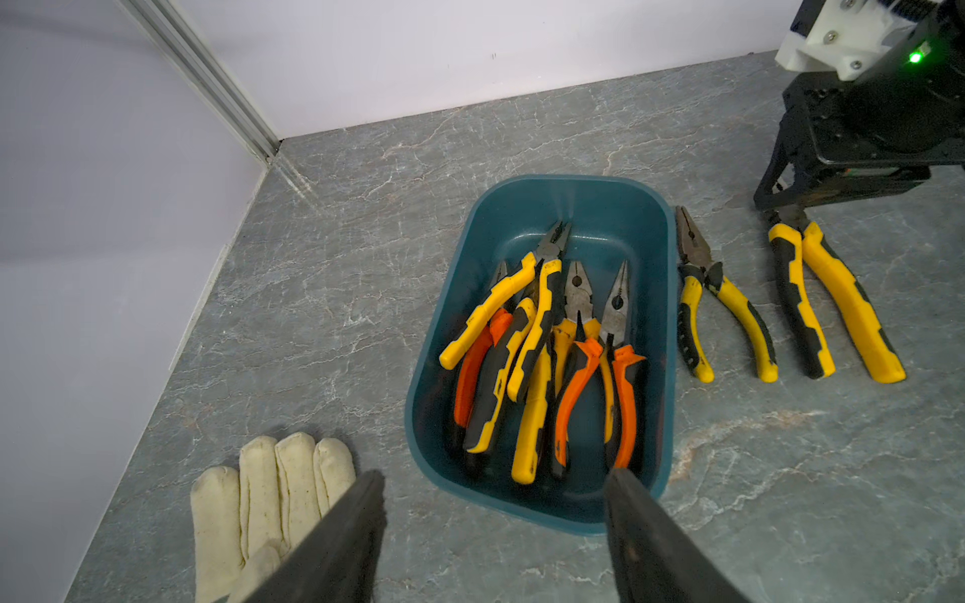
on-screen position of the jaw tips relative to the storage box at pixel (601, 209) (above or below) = below
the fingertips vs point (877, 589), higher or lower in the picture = higher
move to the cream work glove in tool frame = left 17.4 cm, down 16.6 cm and forward 11.5 cm
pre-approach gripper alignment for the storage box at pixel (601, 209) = right 10.5 cm and up 1.5 cm
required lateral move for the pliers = right
